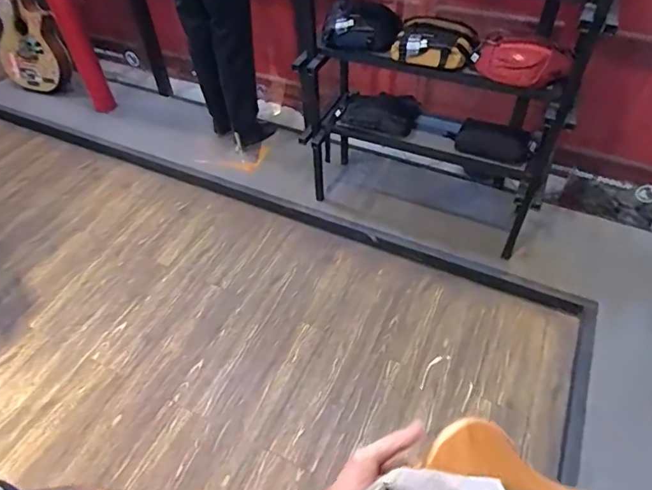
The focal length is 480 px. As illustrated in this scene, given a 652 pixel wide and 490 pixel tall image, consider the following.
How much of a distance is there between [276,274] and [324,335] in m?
0.35

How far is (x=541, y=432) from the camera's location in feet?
4.83

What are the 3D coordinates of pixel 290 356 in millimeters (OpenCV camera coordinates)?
(-123, 389, 1699)

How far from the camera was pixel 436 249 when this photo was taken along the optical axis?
2.02 metres

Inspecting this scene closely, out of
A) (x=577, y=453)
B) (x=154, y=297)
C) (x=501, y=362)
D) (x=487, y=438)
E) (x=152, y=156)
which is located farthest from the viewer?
(x=152, y=156)

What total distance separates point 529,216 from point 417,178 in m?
0.54

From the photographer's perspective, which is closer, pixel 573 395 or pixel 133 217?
pixel 573 395

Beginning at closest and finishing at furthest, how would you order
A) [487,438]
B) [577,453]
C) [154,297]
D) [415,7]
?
[487,438] → [577,453] → [154,297] → [415,7]

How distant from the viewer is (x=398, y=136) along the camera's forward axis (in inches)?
68.48

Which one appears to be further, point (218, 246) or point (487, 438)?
point (218, 246)

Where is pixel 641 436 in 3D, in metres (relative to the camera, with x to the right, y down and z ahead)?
(0.932, 0.563, 1.425)

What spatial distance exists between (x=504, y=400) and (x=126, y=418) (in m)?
1.23

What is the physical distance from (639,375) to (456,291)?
0.64 m

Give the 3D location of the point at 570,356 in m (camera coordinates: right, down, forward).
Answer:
(0.835, 0.379, 1.643)

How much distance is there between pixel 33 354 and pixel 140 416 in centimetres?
50.2

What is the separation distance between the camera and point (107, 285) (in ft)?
6.40

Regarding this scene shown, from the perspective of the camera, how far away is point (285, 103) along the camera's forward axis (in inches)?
101.87

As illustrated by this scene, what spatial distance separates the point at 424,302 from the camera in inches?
72.77

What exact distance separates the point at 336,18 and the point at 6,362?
1.64 meters

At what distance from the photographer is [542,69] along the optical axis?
134.9cm

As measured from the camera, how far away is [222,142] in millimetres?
2319

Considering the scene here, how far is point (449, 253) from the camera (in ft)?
6.56

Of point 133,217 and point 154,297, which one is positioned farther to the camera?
point 133,217
